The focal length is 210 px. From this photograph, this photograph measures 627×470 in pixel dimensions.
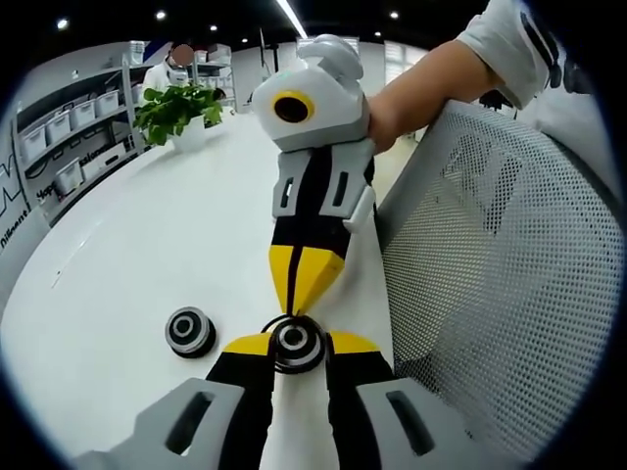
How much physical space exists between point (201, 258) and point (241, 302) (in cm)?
8.5

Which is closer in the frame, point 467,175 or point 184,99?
point 467,175

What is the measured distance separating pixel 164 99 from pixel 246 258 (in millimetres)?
750

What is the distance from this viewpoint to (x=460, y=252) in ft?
0.473

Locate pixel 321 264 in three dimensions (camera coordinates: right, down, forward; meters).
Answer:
(0.007, 0.015, 0.124)

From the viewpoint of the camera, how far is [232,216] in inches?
11.04

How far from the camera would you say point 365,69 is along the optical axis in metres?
3.716

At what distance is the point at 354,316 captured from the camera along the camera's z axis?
16.4 cm

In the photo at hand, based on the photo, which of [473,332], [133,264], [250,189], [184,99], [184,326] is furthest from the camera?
[184,99]

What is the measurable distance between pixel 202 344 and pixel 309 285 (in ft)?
0.313

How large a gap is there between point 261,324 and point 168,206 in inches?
12.18

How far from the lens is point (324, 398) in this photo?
11.3 centimetres

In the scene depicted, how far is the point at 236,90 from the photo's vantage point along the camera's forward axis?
3.646 m

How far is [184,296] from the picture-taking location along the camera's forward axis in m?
0.178

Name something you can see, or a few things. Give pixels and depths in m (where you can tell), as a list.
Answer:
- metal wheel [297, 345]: 0.128 m
- rubber ring [272, 321]

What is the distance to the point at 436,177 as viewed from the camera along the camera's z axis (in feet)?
0.627

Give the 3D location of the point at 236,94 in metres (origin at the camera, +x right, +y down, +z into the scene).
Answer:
(-1.666, -3.318, 3.709)

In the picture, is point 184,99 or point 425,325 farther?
point 184,99
